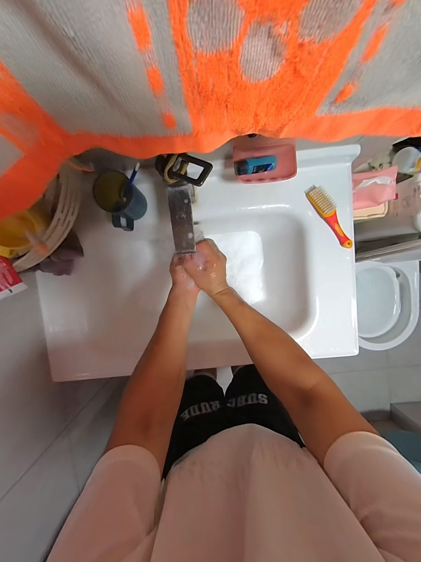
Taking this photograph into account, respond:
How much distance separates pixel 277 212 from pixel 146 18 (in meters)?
0.565

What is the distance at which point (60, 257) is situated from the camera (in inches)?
18.06

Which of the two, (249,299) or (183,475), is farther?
(249,299)

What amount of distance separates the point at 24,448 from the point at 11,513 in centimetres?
11.2

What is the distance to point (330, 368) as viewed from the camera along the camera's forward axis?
158.6 centimetres

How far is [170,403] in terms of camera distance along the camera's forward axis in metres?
0.329

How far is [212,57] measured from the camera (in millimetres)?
104

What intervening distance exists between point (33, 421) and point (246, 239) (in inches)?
27.95

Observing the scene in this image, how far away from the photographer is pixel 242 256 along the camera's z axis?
2.018 feet

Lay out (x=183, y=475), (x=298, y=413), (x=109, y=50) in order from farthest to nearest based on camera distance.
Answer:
(x=298, y=413)
(x=183, y=475)
(x=109, y=50)

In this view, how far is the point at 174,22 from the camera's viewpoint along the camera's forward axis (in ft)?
0.293

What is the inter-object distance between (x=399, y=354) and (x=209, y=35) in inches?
80.03

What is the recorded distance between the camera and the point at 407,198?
566 mm

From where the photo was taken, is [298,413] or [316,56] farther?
[298,413]

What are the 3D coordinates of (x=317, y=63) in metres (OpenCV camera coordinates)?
(0.061, -0.124, 0.111)

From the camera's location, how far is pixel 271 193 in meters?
0.584

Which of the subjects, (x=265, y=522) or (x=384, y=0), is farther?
(x=265, y=522)

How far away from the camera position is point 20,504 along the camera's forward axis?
0.419 metres

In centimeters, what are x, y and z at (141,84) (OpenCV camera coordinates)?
(-3.8, -10.9, 10.8)

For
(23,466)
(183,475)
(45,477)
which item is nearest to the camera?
(183,475)

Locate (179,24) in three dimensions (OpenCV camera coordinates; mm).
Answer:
(-14, -119, 90)

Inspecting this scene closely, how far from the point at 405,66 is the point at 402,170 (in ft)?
2.223

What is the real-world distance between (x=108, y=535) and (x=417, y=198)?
88.6cm
